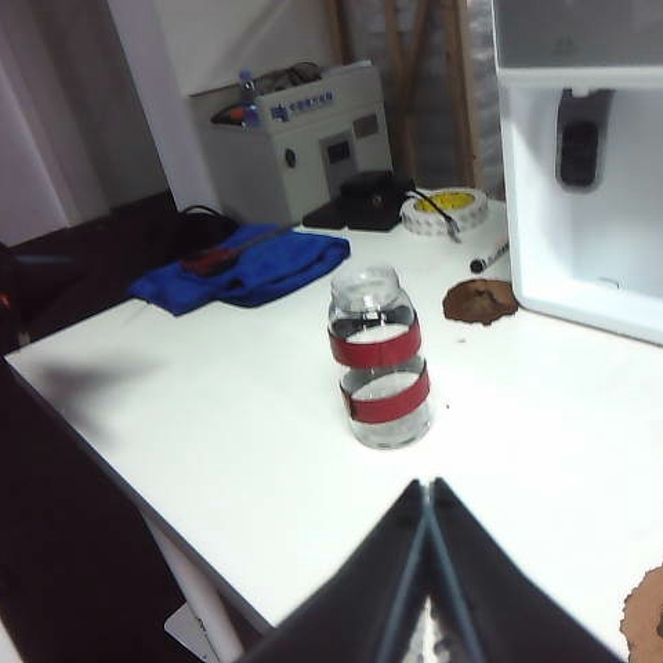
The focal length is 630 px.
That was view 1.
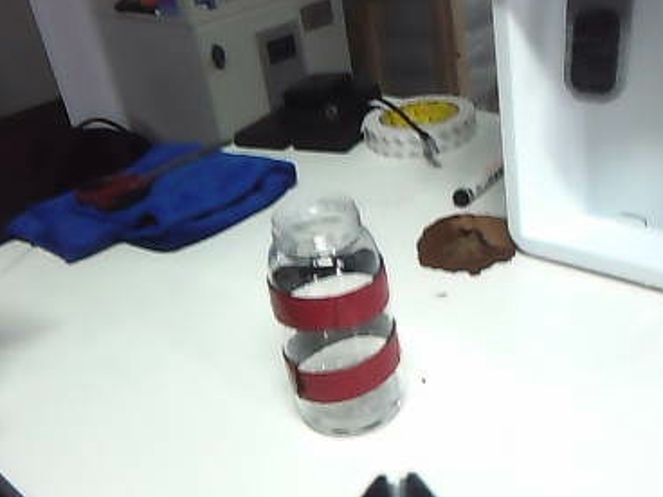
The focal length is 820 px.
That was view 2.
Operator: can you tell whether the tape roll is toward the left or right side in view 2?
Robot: right
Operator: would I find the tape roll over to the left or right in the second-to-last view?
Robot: right
